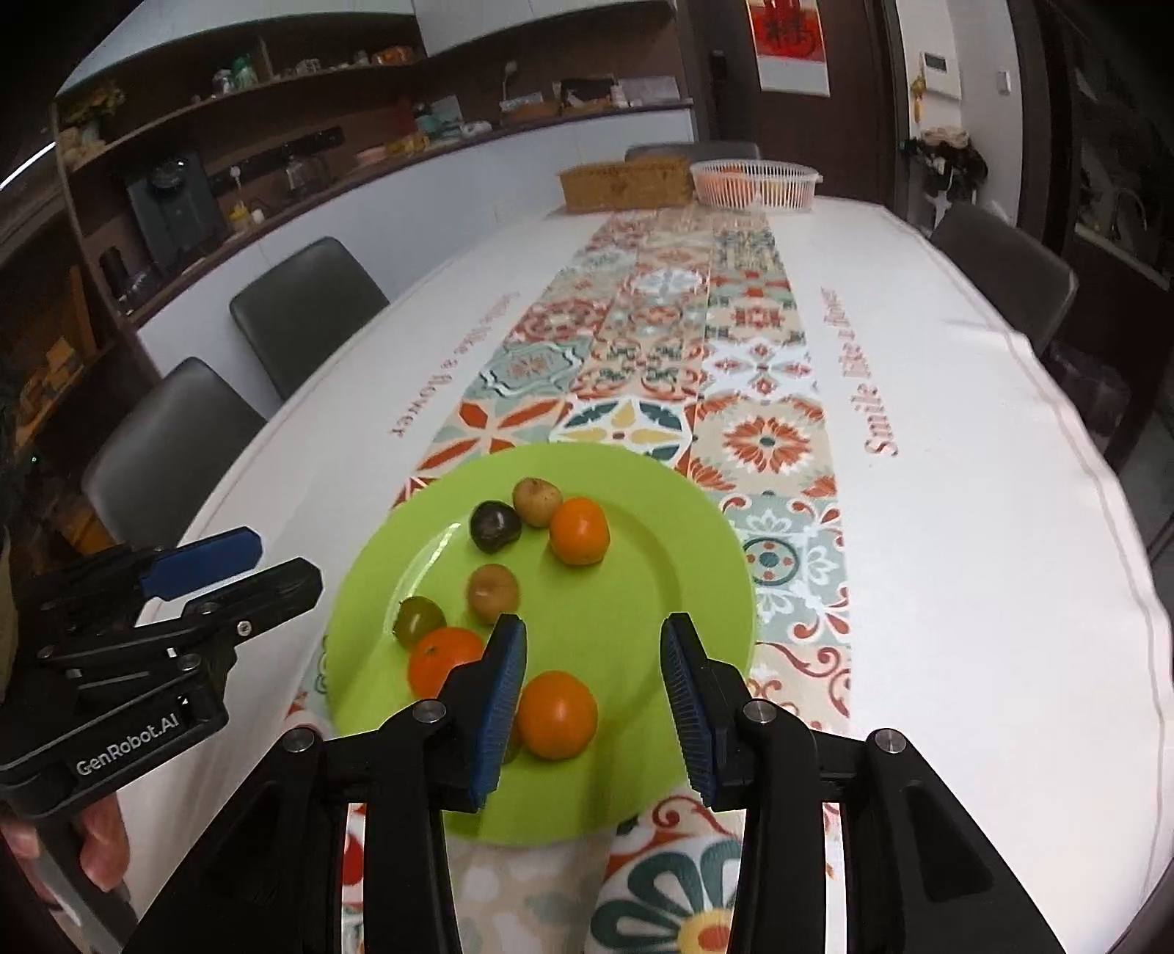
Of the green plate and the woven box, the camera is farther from the woven box.
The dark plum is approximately 0.028 m in width.
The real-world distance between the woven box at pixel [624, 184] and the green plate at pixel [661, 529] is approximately 0.810 m.
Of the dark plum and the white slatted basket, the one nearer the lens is the dark plum.
